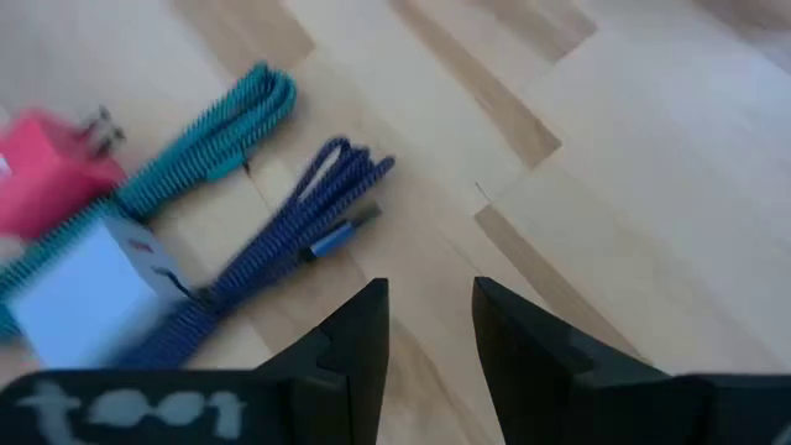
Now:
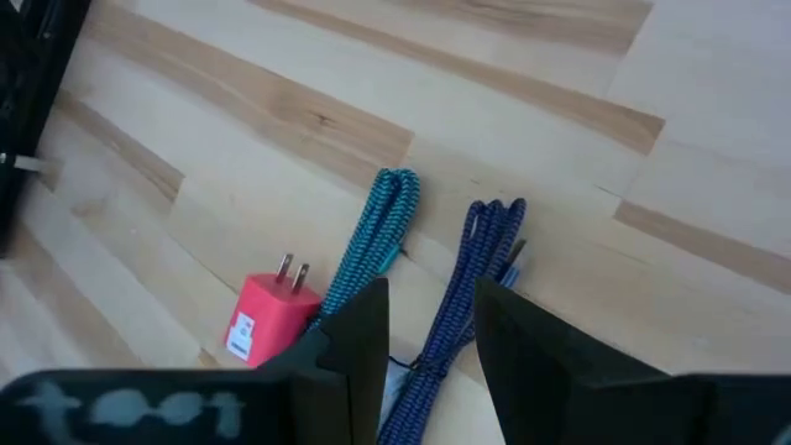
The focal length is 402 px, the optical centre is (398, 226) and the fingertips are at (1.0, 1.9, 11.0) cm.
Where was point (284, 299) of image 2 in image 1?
[75, 162]
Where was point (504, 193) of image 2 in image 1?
[380, 147]
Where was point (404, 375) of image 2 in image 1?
[179, 301]
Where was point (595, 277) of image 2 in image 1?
[429, 269]
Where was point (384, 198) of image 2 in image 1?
[247, 93]
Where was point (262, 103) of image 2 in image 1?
out of view
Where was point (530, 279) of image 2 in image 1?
[365, 247]
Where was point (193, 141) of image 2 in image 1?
out of view
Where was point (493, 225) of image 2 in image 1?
[348, 170]
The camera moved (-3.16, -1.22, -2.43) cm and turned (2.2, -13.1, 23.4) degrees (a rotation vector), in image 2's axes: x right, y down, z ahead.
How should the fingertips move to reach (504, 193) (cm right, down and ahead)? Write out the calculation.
Same point in image 1: (380, 147)
Lens distortion: small
With the camera's turn undone = (380, 147) rotated by (-2.2, 13.1, -23.4) degrees = (443, 157)
Shift in x = 443 − 504 = -61 px
Pixels from centre = 443 − 398 = 45 px
Depth = (focal length × move right − pixels from centre × move ahead) ÷ shift = (402 × (-3.16) − 45 × (-2.43)) ÷ (-61) = (-1270.32 − (-109.35)) ÷ (-61) = -1160.97 ÷ (-61) = 19.0 cm
Right of the camera = (x − centre x) × depth ÷ focal length = (504 − 398) × 19.0 ÷ 402 = 5.0 cm
Down from the camera = (y − centre y) × depth ÷ focal length = (193 − 226) × 19.0 ÷ 402 = -1.6 cm
Offset = (right, down, depth) − fingertips = (5.0, -1.6, 19.0) − (1.0, 1.9, 11.0) = (4.0, -3.5, 8.0) cm
Would closing now pinch that exact spot? no
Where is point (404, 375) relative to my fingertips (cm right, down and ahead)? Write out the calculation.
Same point in image 1: (179, 301)
Lens distortion: small
With the camera's turn undone = (179, 301) rotated by (-2.2, 13.1, -23.4) degrees = (329, 368)
Shift in x = 329 − 404 = -75 px
Pixels from centre = 329 − 398 = -69 px
Depth = (focal length × move right − pixels from centre × move ahead) ÷ shift = (402 × (-3.16) − (-69) × (-2.43)) ÷ (-75) = (-1270.32 − 167.67) ÷ (-75) = -1437.99 ÷ (-75) = 19.2 cm
Right of the camera = (x − centre x) × depth ÷ focal length = (404 − 398) × 19.2 ÷ 402 = 0.3 cm
Down from the camera = (y − centre y) × depth ÷ focal length = (375 − 226) × 19.2 ÷ 402 = 7.1 cm
Offset = (right, down, depth) − fingertips = (0.3, 7.1, 19.2) − (1.0, 1.9, 11.0) = (-0.7, 5.2, 8.2) cm
Would closing now pinch that exact spot? no
